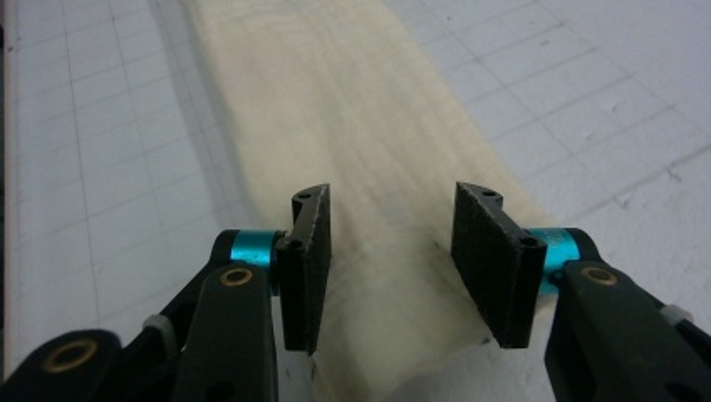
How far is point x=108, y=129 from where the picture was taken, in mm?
About 149 millimetres from the camera.
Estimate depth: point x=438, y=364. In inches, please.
3.9 inches, roughly.
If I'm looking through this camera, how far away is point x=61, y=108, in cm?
It's 15.7 centimetres away.
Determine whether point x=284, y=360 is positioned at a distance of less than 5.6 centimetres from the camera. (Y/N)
N.
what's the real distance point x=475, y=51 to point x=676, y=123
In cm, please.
They're about 8.0 centimetres apart.
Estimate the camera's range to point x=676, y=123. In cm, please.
That's 13.5 centimetres.
